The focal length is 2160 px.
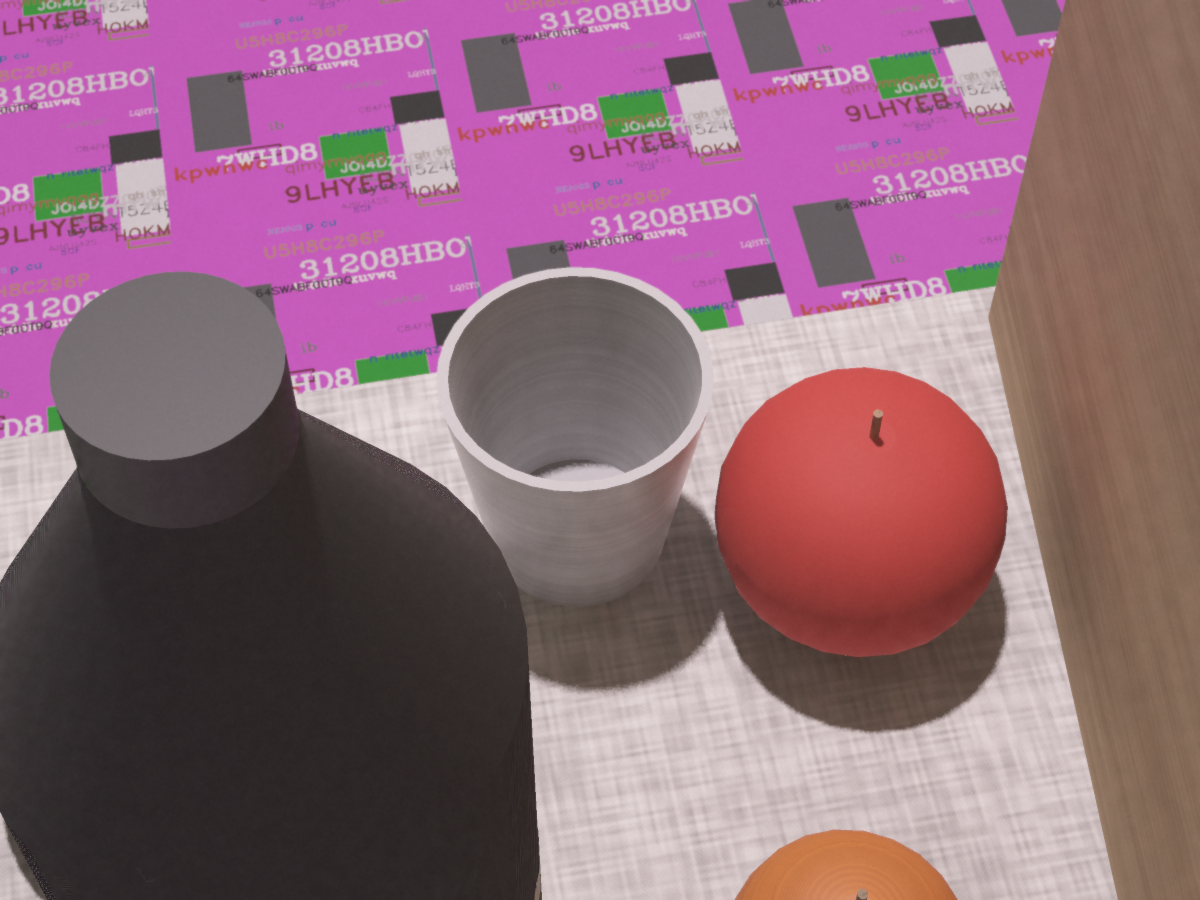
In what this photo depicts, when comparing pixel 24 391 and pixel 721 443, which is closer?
pixel 721 443

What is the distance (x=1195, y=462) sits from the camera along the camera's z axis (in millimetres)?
479

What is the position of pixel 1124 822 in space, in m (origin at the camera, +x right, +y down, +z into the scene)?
(0.134, 0.095, 0.555)

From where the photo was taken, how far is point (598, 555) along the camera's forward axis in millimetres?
584

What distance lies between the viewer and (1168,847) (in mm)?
518

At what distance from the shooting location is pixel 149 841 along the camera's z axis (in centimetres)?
31.1

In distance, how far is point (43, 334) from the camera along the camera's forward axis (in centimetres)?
143.9

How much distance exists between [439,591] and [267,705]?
3.4cm

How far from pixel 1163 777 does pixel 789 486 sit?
117 millimetres

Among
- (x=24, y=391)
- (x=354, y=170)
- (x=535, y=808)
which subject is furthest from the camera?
(x=354, y=170)

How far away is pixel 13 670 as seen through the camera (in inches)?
12.52

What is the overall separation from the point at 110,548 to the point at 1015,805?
349 mm

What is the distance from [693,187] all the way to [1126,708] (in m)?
1.000

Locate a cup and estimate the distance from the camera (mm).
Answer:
(576, 416), 625 mm

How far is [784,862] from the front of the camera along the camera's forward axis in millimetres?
521

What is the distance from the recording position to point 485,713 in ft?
1.077

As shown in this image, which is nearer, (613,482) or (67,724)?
(67,724)

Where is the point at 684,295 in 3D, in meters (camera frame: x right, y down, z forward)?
(0.057, -0.104, 1.458)
